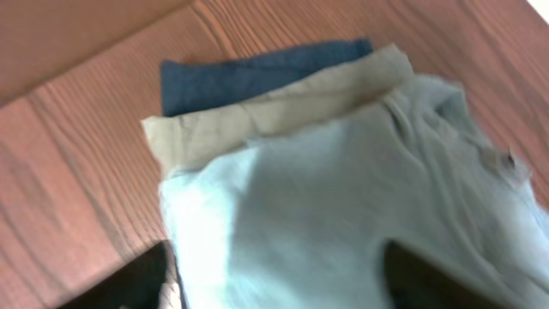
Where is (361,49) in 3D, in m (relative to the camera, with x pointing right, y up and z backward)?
(0.091, 0.114, -0.298)

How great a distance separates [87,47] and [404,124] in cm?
31.8

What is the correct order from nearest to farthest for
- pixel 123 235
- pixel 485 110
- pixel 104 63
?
1. pixel 123 235
2. pixel 104 63
3. pixel 485 110

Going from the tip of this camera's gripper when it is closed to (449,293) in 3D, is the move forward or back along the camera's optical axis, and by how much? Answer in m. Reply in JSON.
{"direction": "back", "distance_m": 0.031}

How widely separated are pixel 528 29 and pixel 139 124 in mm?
454

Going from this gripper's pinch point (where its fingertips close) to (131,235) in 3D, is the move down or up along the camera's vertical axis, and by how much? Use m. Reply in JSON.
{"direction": "down", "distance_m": 0.038}

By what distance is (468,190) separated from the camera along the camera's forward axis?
0.254 metres

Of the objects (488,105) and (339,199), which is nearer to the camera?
(339,199)

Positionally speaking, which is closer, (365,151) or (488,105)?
(365,151)

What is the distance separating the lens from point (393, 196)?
252mm

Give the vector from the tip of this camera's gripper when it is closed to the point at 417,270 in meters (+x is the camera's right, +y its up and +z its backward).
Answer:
(0.040, 0.001, 0.017)

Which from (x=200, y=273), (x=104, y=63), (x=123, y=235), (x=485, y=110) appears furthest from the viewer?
(x=485, y=110)

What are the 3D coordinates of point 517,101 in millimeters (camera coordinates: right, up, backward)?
(271, 60, -311)

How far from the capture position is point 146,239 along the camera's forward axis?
0.247 meters

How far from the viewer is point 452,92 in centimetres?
28.0

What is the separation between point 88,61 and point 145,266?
0.271 m

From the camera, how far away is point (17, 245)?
0.787 ft

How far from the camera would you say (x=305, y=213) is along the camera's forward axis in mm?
241

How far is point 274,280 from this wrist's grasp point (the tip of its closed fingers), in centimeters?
14.8

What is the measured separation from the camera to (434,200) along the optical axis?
252 mm

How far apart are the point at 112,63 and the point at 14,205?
0.512 feet

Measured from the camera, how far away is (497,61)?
31.8 cm

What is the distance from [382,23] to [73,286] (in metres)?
0.400

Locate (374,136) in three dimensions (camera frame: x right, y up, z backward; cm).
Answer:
(9.1, 1.7, -25.9)

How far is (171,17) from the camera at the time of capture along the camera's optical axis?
289mm

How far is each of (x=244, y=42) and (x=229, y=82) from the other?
51mm
